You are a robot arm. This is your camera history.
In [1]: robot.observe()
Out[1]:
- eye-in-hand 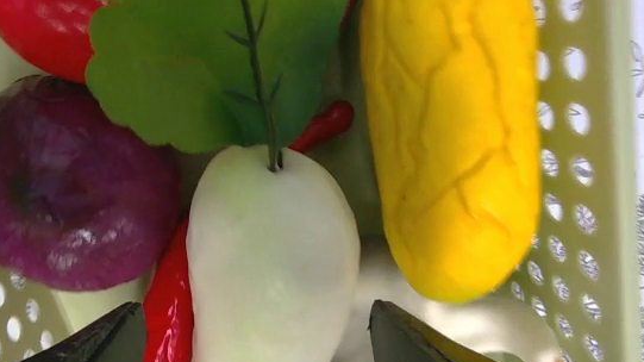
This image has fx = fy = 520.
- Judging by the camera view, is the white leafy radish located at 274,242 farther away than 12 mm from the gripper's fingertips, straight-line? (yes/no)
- Yes.
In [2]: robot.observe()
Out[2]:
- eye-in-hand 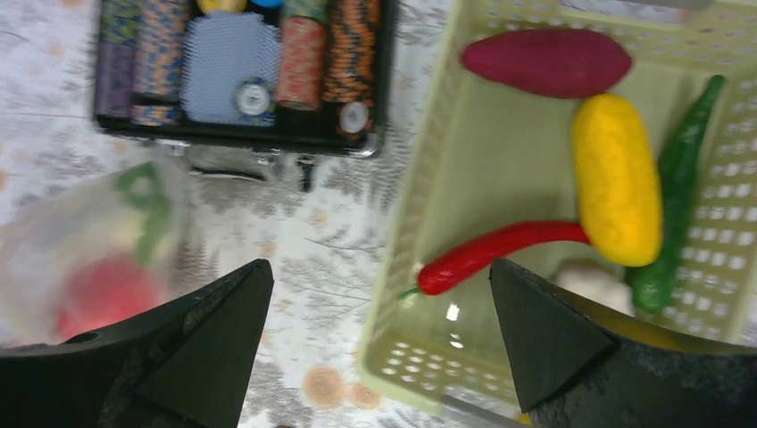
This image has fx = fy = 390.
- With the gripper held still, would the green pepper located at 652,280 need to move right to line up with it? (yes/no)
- No.
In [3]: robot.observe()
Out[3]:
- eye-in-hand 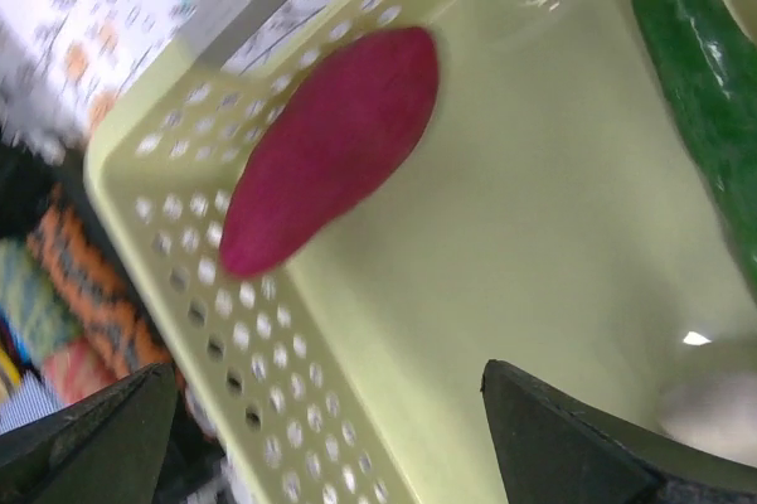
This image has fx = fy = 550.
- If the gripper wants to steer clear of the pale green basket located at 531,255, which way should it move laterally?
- Left.
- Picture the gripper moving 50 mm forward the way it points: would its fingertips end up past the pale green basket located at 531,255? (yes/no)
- No.
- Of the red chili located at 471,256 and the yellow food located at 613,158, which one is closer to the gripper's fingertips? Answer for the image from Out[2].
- The red chili.
